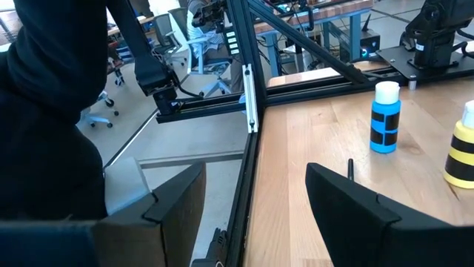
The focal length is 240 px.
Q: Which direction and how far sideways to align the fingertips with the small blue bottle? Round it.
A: Right by 19 centimeters
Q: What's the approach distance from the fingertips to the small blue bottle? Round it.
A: About 21 centimeters
